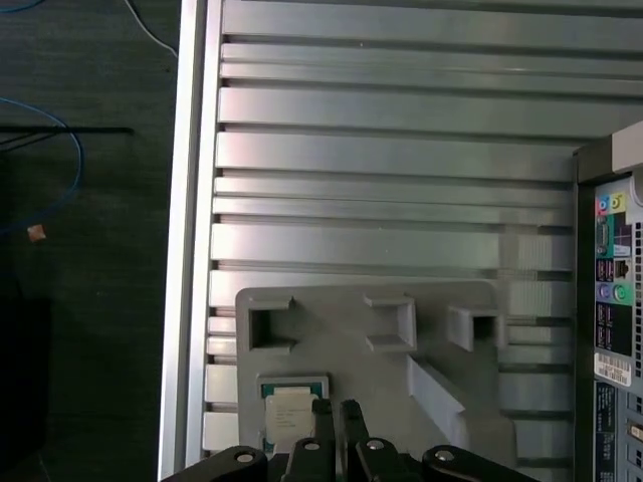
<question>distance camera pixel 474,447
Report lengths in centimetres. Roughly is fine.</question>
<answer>Approximately 19 cm.</answer>
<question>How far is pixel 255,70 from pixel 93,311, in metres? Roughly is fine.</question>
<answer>It comes to 1.09 m.</answer>
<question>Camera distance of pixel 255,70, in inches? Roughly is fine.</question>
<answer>14 in from the camera.</answer>
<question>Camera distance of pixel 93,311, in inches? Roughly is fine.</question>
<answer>I'd estimate 46 in.</answer>
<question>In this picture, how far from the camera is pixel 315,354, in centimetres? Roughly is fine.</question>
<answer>Looks like 33 cm.</answer>
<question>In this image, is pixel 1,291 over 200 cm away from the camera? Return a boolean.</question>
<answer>False</answer>
